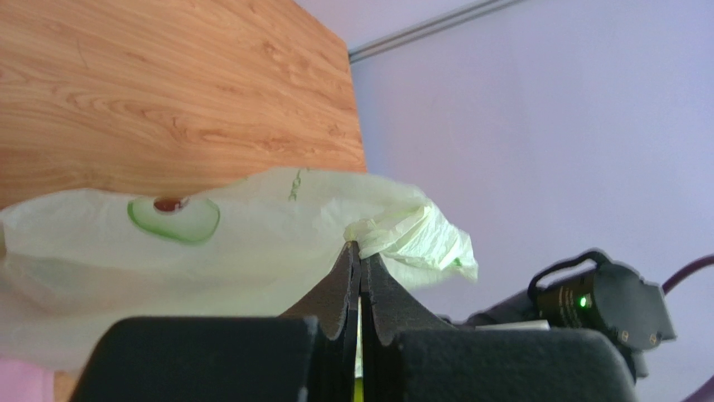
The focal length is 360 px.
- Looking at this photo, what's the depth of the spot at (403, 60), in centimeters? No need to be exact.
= 101
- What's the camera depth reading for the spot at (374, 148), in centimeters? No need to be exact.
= 105
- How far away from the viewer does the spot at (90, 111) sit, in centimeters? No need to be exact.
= 37
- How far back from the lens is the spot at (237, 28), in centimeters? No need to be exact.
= 60
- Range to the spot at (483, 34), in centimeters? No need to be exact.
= 92
